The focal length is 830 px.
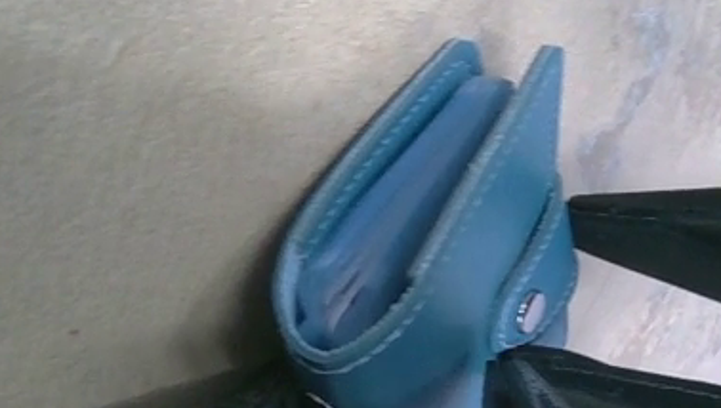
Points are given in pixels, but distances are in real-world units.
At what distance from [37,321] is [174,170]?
27 mm

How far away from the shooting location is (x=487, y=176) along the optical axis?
143 millimetres

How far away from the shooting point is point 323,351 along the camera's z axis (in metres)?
0.127

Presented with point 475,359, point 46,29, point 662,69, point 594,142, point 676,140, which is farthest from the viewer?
point 676,140

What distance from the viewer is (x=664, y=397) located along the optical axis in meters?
0.150

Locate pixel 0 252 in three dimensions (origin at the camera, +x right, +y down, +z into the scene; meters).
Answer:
(-0.043, 0.006, 0.103)

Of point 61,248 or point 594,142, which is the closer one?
point 61,248

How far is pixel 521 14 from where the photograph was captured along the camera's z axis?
0.172 meters

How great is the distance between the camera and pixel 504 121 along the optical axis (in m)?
0.150

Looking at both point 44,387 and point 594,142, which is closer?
point 44,387

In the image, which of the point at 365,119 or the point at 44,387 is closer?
the point at 44,387

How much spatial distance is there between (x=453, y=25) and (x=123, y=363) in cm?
8.4

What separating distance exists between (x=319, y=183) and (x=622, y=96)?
0.119 metres

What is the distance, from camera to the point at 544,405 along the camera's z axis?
0.109 m

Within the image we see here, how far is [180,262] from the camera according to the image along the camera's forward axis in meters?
0.125

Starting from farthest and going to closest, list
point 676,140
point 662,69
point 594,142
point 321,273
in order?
point 676,140
point 662,69
point 594,142
point 321,273

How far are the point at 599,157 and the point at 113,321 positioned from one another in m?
0.152

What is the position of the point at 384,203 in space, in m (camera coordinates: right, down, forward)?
(0.004, 0.000, 0.141)

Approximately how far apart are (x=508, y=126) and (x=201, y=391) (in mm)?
70

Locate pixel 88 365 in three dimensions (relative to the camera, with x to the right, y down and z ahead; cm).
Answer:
(-3.8, 2.3, 11.9)

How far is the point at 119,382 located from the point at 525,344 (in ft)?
0.281

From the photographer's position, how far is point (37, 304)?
0.109m

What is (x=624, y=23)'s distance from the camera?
21.1 cm
